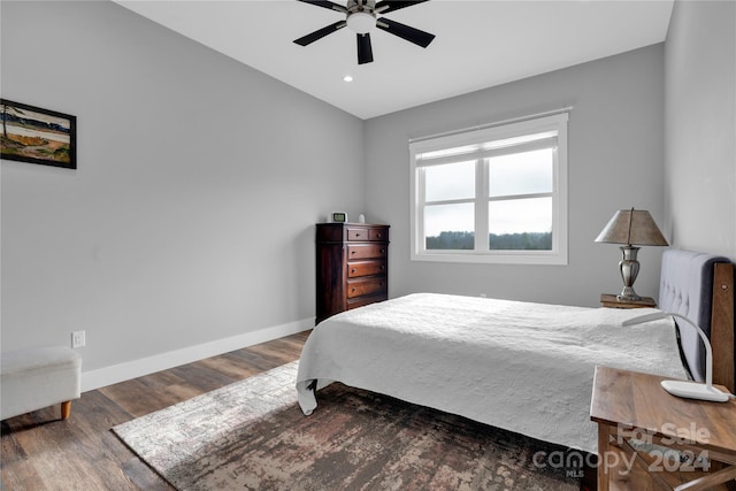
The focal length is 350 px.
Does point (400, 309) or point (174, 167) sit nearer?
point (400, 309)

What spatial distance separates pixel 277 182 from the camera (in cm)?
388

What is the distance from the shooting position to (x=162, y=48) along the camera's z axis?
2908mm

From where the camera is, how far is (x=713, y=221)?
1648 millimetres

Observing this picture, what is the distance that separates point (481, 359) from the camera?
1.67m

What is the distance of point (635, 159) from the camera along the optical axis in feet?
10.6

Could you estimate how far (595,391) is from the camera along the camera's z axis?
3.58 ft

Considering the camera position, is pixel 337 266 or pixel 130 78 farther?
pixel 337 266

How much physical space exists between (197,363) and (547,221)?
3749mm

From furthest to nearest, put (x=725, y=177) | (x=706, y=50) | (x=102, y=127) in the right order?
(x=102, y=127) > (x=706, y=50) > (x=725, y=177)

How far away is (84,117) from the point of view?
249 centimetres

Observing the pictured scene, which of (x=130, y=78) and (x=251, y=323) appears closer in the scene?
(x=130, y=78)

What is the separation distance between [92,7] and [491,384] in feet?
11.7

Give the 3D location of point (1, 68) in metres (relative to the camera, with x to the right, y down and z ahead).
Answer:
(-2.25, -1.09, 2.15)

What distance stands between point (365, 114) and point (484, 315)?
11.7 feet

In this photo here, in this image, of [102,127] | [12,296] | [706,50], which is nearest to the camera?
[706,50]

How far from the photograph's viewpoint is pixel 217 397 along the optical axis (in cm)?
238

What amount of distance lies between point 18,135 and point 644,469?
3548 millimetres

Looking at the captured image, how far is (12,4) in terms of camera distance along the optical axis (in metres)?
2.18

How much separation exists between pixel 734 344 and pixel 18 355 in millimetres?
3496

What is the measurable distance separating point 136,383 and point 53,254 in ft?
3.54

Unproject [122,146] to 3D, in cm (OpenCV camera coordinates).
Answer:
(-188, -76, 268)

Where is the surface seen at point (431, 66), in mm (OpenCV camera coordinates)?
(639, -1797, 3514)
